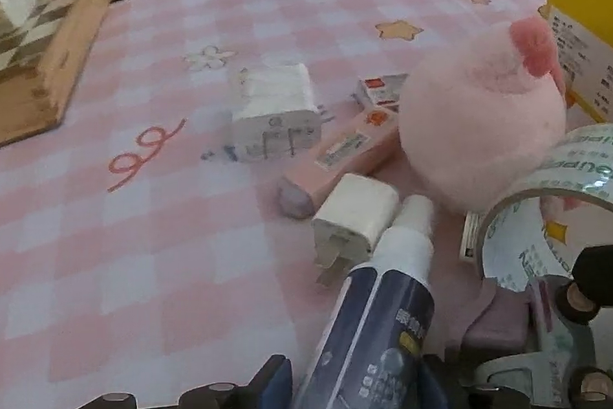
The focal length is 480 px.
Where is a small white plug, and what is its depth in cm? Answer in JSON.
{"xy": [353, 217], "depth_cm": 18.3}
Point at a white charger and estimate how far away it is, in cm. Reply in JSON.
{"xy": [276, 120], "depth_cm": 22.9}
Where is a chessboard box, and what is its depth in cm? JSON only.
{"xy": [1, 87], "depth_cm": 23.5}
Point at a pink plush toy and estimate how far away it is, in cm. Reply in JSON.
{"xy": [479, 140], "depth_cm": 17.3}
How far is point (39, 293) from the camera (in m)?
0.190
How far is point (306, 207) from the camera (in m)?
0.214
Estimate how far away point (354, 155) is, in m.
0.220
